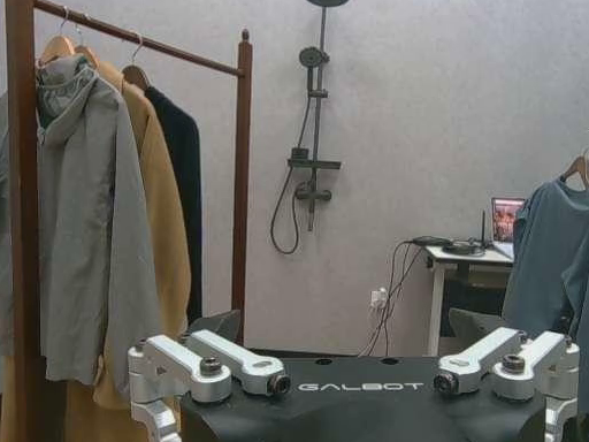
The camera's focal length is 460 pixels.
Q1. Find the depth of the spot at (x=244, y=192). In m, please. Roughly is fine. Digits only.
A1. 1.6

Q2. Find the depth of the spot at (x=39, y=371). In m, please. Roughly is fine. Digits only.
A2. 1.1

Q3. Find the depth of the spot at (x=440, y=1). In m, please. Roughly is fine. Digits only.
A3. 2.3

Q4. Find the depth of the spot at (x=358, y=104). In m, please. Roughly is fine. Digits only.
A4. 2.4

